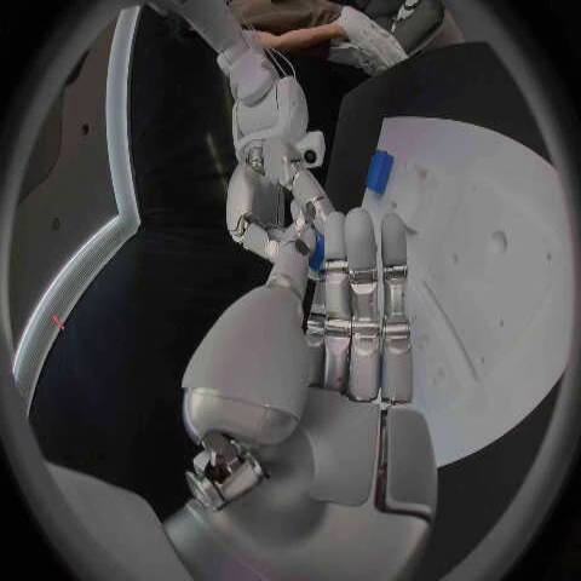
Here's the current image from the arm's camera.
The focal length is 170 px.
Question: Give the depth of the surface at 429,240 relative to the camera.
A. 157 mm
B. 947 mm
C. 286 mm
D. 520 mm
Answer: A

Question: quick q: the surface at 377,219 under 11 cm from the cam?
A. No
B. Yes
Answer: A

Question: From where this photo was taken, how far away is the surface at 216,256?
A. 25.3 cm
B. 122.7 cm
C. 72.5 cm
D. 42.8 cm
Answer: B

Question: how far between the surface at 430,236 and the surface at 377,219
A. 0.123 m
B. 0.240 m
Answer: A

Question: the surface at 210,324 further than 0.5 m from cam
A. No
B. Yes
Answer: B

